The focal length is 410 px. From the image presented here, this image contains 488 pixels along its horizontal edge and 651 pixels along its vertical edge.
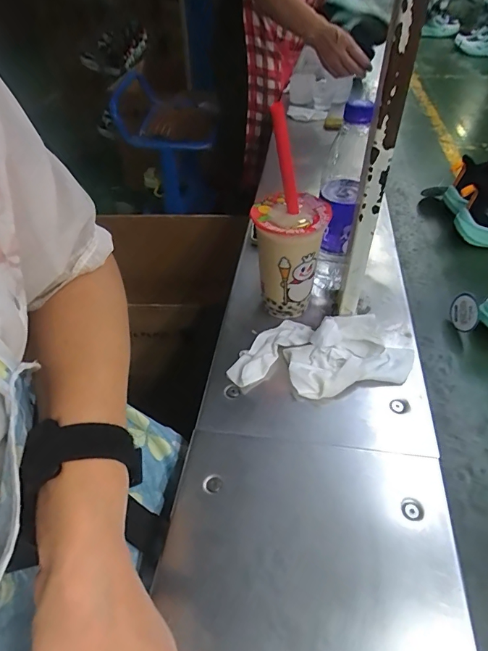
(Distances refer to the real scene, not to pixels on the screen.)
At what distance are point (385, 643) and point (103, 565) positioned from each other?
8.64 inches

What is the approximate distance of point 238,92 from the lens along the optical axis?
1207 mm

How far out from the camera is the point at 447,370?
489 millimetres

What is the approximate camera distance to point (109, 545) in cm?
20.3

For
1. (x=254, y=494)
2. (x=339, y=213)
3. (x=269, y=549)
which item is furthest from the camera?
(x=339, y=213)

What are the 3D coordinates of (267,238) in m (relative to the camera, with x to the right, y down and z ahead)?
(0.025, -0.093, 0.441)

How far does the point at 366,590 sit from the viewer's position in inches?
12.39

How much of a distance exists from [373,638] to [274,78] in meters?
1.246

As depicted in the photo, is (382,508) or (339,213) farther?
(339,213)

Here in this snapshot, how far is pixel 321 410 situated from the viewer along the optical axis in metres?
0.434

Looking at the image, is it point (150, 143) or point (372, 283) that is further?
point (150, 143)

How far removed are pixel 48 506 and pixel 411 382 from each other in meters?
0.375

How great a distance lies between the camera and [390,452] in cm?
39.4

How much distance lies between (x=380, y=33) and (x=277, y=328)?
3.444 feet

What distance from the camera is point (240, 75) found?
1176mm

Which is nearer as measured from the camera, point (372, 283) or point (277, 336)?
point (277, 336)

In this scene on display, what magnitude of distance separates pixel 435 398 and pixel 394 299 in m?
0.153

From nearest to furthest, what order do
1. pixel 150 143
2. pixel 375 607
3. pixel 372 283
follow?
pixel 375 607 → pixel 372 283 → pixel 150 143

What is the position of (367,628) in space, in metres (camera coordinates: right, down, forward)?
(0.088, 0.217, 0.296)

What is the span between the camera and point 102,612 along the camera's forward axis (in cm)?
18.1

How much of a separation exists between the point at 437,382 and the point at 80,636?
1.373 feet

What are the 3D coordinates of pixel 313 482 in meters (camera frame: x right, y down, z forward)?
(0.064, 0.144, 0.381)

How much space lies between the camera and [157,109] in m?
1.455
